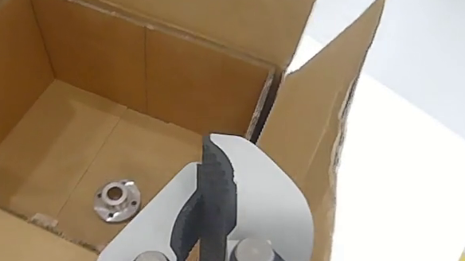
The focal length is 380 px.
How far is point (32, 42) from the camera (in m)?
0.46
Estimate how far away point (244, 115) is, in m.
0.46
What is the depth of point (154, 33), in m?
0.41
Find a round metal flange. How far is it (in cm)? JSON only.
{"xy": [116, 202], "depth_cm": 44.9}
